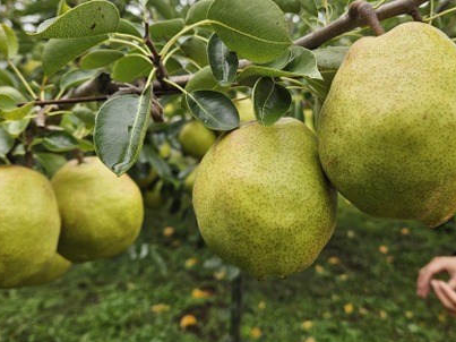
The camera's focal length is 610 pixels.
Prompt: Which is the closer of the two, the pear stem @ (x=367, y=16) or the pear @ (x=406, y=125)? Return JSON.
Response: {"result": "pear"}

Prompt: How far does the camera sit from the leaf stem @ (x=182, y=33), in centimeters? Return JSON.
Response: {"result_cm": 36.9}

Prompt: Estimate the distance from the camera to the surface at (x=127, y=113). Report lengths in centimeters. Return JSON.
Response: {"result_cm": 34.7}

Prompt: Let me know the depth of the green leaf @ (x=82, y=22). Report lengths in centimeters. Return JSON.
Response: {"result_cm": 33.2}

